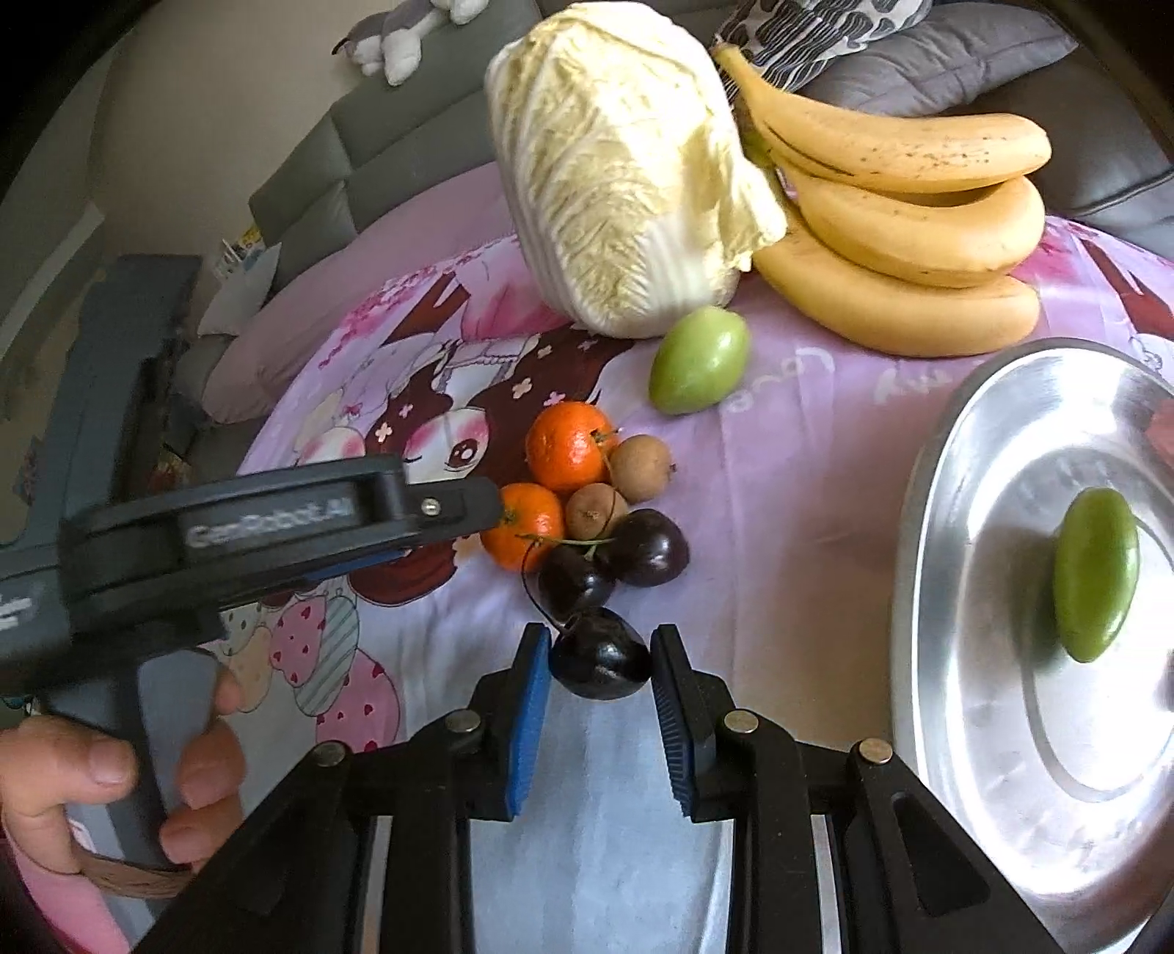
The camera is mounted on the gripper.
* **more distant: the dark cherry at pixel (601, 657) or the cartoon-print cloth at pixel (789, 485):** cartoon-print cloth
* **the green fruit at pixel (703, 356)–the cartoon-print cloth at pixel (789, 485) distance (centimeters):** 6.2
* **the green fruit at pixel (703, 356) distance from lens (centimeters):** 17.2
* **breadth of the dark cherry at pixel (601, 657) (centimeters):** 2.5
